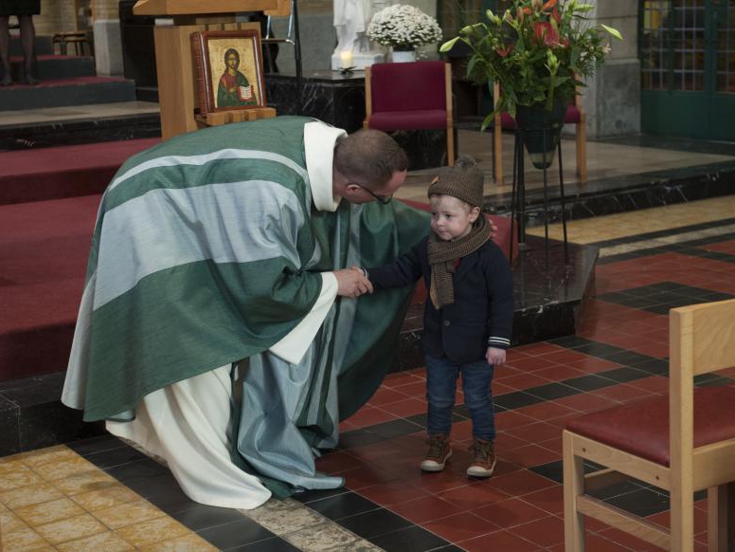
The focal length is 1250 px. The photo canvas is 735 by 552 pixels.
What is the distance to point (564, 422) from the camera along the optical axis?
4574 millimetres

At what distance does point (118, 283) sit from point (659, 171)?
254 inches

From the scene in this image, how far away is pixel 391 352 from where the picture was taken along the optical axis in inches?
171

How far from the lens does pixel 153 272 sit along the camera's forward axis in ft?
12.5

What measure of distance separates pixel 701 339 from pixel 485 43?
3563 mm

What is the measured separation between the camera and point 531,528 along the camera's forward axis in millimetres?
3657

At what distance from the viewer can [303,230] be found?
391cm

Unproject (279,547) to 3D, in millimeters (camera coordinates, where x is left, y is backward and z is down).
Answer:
(248, -3560, 770)

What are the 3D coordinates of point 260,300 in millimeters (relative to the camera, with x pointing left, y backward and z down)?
(322, -3797, 73)

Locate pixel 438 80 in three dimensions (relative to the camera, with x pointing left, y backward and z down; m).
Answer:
(-0.53, -9.46, -1.48)

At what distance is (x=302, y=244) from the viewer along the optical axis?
394 cm

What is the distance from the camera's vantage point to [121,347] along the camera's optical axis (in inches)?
153

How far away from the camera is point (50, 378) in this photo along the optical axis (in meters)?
4.78

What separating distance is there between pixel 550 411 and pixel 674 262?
9.11 feet

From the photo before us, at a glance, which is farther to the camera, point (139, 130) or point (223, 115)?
point (139, 130)

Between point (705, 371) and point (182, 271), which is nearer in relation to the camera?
point (705, 371)

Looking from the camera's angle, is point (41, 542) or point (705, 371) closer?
point (705, 371)

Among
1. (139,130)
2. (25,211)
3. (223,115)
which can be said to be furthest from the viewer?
(139,130)

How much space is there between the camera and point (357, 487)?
403 cm

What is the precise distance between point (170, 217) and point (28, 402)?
106 centimetres

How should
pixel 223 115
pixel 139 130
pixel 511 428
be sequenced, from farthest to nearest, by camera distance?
pixel 139 130, pixel 223 115, pixel 511 428

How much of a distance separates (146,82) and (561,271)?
299 inches

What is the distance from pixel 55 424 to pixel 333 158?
150 cm
